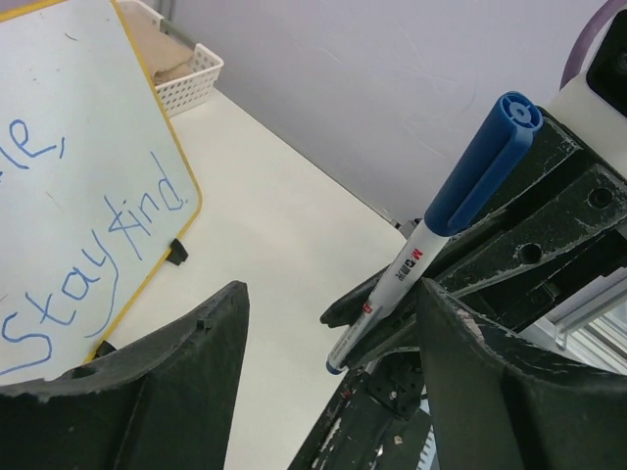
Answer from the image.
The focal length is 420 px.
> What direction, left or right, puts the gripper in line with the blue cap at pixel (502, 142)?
Right
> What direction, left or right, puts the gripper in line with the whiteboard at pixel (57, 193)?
Left
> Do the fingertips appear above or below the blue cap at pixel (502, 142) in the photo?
Below
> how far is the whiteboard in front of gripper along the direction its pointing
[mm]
Roughly 187 millimetres
